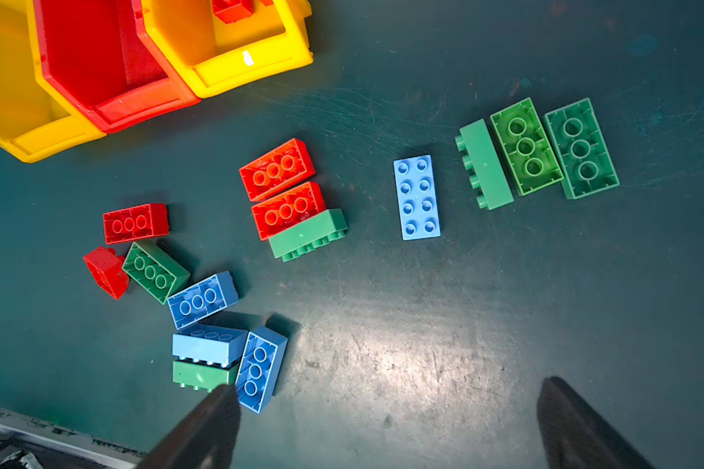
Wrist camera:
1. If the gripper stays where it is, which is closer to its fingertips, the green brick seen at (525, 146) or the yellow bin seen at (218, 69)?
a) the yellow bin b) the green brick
b) the green brick
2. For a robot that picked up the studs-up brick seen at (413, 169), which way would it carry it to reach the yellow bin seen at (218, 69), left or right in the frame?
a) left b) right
a) left
